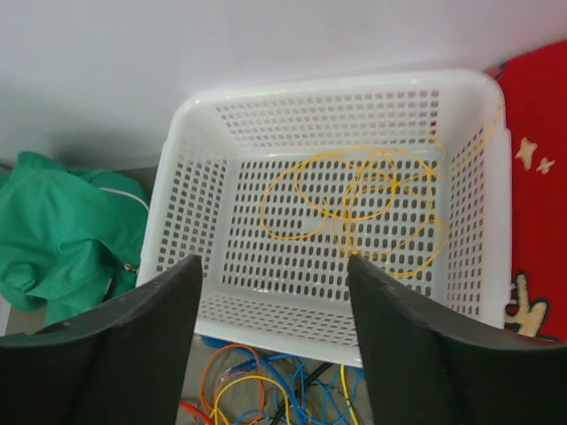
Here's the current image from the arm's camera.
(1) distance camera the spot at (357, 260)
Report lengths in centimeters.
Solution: 14 centimeters
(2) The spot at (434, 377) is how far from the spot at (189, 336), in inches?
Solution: 3 inches
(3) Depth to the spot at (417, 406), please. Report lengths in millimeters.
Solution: 76 millimeters
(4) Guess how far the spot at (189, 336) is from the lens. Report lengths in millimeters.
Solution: 125 millimeters
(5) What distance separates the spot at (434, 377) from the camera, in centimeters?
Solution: 7 centimeters
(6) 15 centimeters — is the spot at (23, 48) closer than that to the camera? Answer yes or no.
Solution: No
